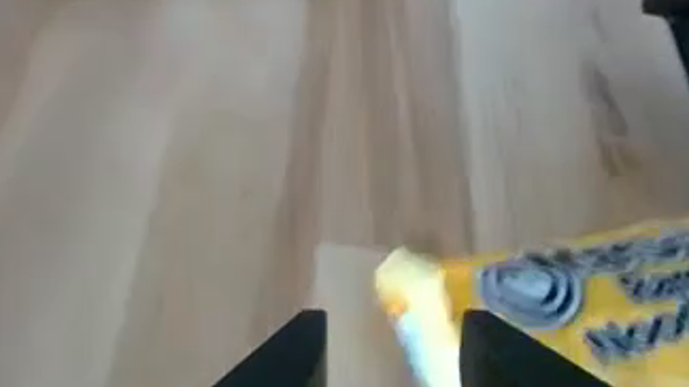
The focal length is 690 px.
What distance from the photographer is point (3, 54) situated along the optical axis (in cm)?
20.4

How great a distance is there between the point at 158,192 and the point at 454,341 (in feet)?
0.285

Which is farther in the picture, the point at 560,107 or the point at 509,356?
the point at 560,107

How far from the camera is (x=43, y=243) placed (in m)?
0.167

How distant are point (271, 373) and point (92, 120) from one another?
5.41 inches

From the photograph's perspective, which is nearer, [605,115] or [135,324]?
[135,324]

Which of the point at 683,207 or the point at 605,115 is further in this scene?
the point at 605,115

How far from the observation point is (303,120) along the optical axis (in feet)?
0.684

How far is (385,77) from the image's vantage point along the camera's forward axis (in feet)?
0.745

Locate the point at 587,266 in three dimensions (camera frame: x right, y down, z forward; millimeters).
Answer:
(59, 18, 166)

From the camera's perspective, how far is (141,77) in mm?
208

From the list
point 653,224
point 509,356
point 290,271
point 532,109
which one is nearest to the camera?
point 509,356

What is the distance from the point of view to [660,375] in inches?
5.76

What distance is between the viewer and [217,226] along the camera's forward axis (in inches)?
7.05

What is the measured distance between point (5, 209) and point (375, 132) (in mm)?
105

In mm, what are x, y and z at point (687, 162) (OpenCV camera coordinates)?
(113, -10, 227)

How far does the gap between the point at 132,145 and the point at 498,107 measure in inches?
4.56

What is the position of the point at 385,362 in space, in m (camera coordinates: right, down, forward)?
(0.010, 0.040, 0.163)

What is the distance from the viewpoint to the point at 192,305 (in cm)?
16.3

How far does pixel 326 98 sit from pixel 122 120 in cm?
6.1

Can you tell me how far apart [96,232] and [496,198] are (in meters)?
0.111

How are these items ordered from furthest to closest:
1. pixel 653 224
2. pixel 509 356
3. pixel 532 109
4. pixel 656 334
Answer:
pixel 532 109
pixel 653 224
pixel 656 334
pixel 509 356

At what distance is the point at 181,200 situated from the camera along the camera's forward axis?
182mm
